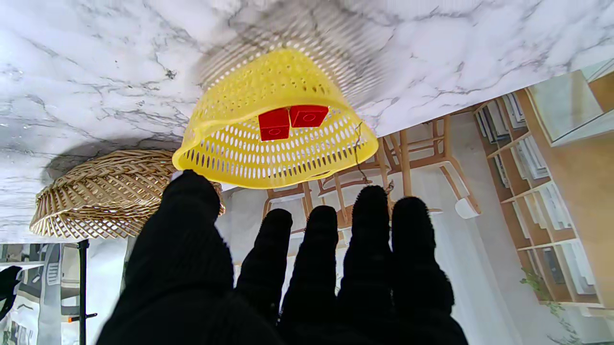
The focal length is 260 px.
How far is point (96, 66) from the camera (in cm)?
19.7
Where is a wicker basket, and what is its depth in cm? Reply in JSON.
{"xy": [99, 202], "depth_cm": 28.4}
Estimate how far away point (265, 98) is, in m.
0.166
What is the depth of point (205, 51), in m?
0.198
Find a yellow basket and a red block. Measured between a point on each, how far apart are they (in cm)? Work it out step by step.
Yellow basket: pixel (278, 80), depth ~ 17.8 cm
Red block: pixel (308, 115), depth ~ 26.3 cm
Gap across the image ~ 2.2 cm
Depth gap = 26.3 - 17.8 = 8.5 cm
Total distance = sqrt(gap across the image**2 + depth gap**2) = sqrt(2.2**2 + 8.5**2) = 8.8 cm
